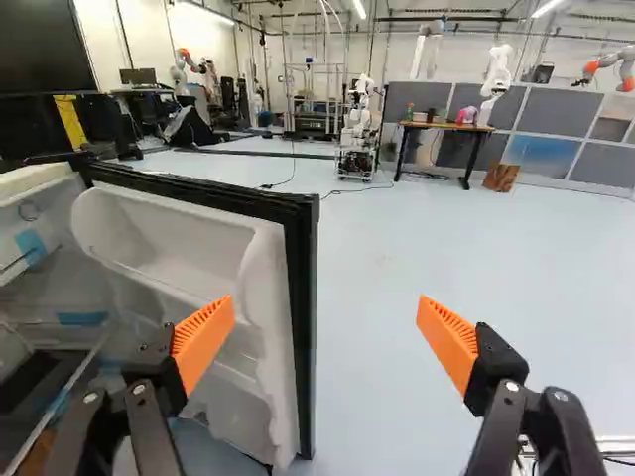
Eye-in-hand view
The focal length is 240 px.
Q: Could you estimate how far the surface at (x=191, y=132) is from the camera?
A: Its depth is about 4.55m.
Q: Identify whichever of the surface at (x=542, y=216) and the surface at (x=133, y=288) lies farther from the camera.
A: I think the surface at (x=542, y=216).
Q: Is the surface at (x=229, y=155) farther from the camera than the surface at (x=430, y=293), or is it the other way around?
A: Looks like the surface at (x=229, y=155).
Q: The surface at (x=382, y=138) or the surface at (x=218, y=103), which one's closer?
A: The surface at (x=382, y=138) is closest.
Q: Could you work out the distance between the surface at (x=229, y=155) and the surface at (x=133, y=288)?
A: That's roughly 4.37m.
